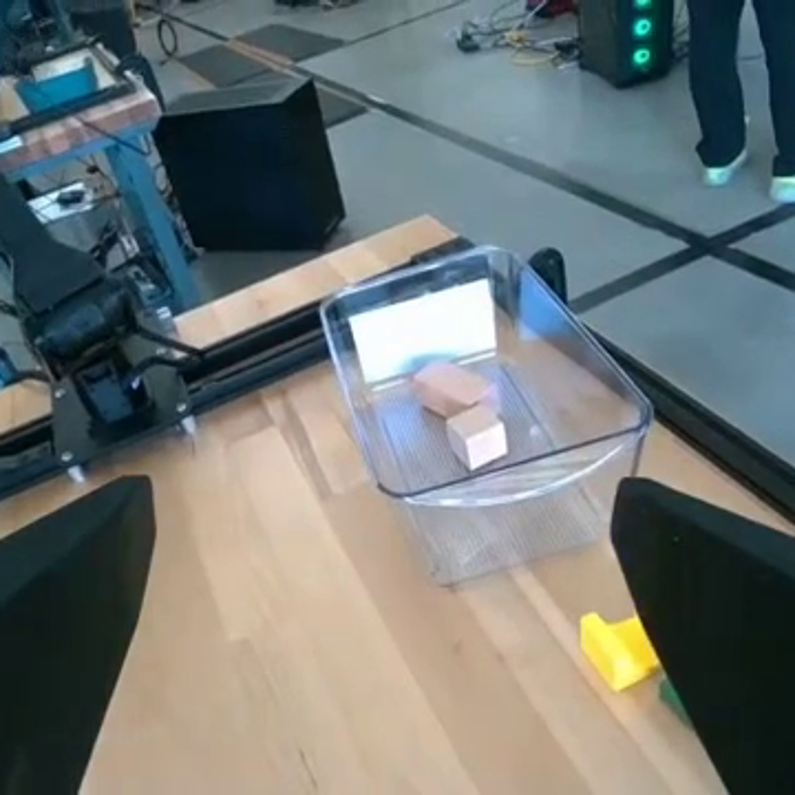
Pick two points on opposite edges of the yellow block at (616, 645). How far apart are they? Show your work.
Actual size ≈ 3.4 cm
Endpoints: (604, 620), (635, 684)
Apparent size = √((635 − 604)² + (684 − 620)²) = 71 px
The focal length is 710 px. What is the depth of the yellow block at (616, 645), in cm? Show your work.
Depth = focal length × actual size / apparent size = 710 × 3.4 / 71 = 34.0 cm
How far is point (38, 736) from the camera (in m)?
0.07
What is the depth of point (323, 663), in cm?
42.4
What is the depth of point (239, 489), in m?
0.56
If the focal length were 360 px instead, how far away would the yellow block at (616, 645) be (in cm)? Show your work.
Depth = focal length × actual size / apparent size = 360 × 3.4 / 71 = 17.2 cm
